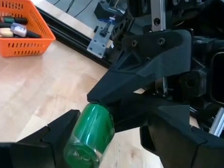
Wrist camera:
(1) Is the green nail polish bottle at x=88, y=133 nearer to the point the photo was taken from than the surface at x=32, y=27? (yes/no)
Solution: Yes
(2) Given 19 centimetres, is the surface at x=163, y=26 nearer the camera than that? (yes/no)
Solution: Yes
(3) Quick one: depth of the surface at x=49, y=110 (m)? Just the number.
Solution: 0.268
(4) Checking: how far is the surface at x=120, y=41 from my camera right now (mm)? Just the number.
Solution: 417
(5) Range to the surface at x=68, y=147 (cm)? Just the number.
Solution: 6.9
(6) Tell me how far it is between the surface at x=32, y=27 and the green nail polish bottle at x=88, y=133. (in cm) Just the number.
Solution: 38.3
